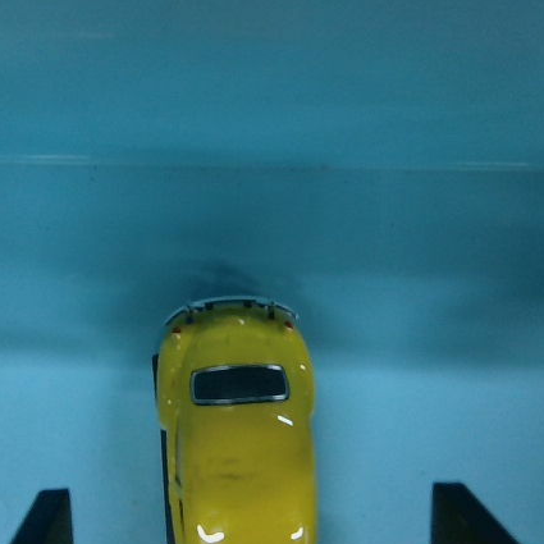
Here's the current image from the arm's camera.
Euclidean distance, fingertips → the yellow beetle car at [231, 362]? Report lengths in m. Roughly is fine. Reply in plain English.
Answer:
The distance separating the yellow beetle car from the fingertips is 0.04 m.
